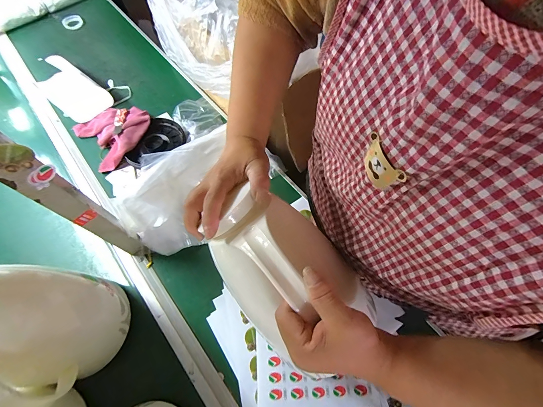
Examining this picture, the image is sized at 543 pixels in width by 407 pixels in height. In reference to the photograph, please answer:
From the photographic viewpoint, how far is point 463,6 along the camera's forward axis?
0.455 ft

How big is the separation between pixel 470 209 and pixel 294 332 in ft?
0.549

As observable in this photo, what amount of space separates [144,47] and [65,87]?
0.886 feet

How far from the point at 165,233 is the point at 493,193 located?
1.696ft

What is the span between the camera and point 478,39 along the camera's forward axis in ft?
0.443

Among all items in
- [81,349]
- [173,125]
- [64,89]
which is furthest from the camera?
[64,89]

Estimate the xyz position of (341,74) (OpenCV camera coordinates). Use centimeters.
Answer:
(6.7, -12.2, 25.8)

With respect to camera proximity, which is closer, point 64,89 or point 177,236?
point 177,236

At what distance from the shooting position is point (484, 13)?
0.129 metres

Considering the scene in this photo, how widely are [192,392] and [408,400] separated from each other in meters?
0.373

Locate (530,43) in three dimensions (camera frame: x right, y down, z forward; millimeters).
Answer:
(115, -71, 121)

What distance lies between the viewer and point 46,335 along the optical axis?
34.2 cm

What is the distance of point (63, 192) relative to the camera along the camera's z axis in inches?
13.35

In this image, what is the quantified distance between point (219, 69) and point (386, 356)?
0.525m

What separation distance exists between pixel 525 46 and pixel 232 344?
19.55 inches

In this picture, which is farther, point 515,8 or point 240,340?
point 240,340

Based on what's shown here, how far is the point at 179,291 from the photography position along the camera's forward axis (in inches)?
19.79

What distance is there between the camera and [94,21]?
912mm

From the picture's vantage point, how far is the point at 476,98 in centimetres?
14.7

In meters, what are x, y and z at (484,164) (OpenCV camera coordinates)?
(0.135, -0.025, 0.173)

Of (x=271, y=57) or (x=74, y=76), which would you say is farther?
(x=74, y=76)

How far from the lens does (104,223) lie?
0.423 meters

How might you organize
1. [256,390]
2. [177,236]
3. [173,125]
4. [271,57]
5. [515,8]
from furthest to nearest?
[173,125]
[177,236]
[256,390]
[271,57]
[515,8]
